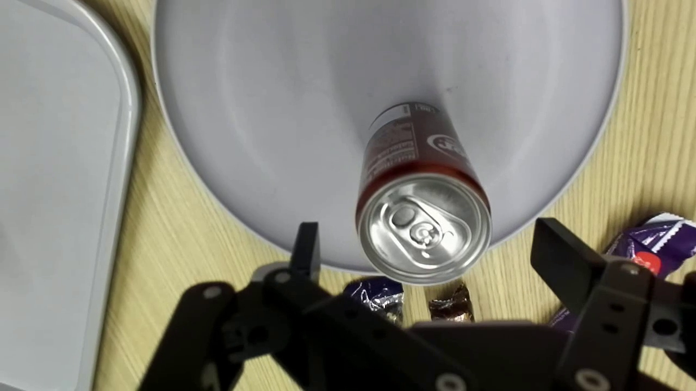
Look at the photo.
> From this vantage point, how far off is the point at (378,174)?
~0.164 m
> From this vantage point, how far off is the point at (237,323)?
~0.101 m
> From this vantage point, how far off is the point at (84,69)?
~0.254 m
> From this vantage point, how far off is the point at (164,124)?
~0.269 m
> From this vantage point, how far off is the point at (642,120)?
~0.240 m
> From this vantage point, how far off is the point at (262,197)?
~0.278 m
